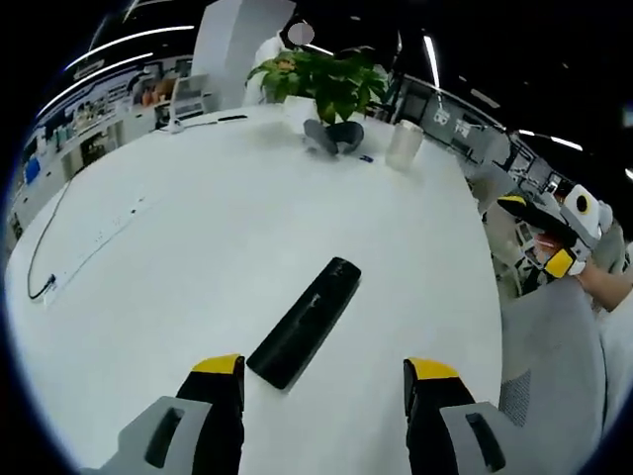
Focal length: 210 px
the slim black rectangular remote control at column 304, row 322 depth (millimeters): 178
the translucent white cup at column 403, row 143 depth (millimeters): 468
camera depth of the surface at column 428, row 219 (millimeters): 384
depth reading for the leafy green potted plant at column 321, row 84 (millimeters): 387
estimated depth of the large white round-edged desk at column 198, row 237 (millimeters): 225
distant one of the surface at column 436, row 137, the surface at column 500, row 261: surface at column 436, row 137
